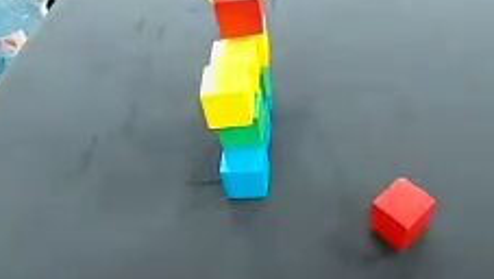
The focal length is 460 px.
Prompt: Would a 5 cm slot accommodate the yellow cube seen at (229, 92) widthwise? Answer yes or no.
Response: yes

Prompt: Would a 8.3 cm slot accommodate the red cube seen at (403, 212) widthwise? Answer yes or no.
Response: yes

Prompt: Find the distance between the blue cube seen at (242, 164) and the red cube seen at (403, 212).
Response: approximately 11.6 cm

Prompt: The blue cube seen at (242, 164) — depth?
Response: approximately 31.8 cm

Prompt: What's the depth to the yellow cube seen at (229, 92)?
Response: approximately 27.8 cm

